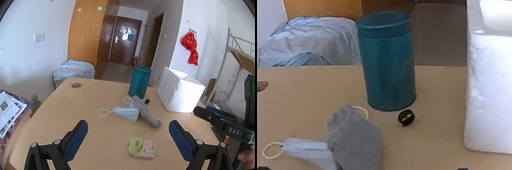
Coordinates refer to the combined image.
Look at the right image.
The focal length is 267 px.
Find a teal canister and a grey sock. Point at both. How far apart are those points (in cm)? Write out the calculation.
Teal canister: at (388, 61), depth ≈ 38.3 cm
Grey sock: at (362, 158), depth ≈ 29.7 cm
Difference in the image plane ≈ 12.8 cm
Depth difference = 38.3 - 29.7 = 8.6 cm
Distance = √(difference in the image plane² + depth difference²) = √(12.8² + 8.6²) = 15.4 cm
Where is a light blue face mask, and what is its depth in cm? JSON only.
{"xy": [310, 152], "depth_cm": 32.2}
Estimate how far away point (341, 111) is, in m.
0.35
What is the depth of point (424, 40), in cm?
258.1
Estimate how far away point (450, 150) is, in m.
0.33
